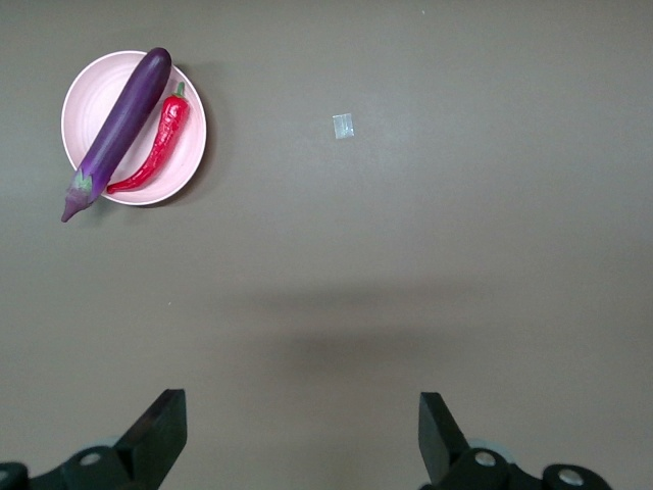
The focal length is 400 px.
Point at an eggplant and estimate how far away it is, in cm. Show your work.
Location: (146, 84)
Opposite edges: (71, 216), (166, 50)
Size in pixels = sqrt((166 - 71)**2 + (216 - 50)**2) = 191 px
Actual size ~ 24.3 cm
Distance = focal length * actual size / size in pixels = 400 * 24.3 / 191 = 50.9 cm
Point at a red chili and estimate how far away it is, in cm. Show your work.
Location: (176, 109)
Opposite edges: (126, 190), (186, 100)
Size in pixels = sqrt((186 - 126)**2 + (190 - 100)**2) = 108 px
Actual size ~ 14.7 cm
Distance = focal length * actual size / size in pixels = 400 * 14.7 / 108 = 54.4 cm
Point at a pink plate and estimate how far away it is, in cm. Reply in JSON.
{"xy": [94, 92], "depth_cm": 52.9}
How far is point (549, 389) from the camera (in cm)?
54.2
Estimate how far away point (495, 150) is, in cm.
51.2
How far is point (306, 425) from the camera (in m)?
0.57
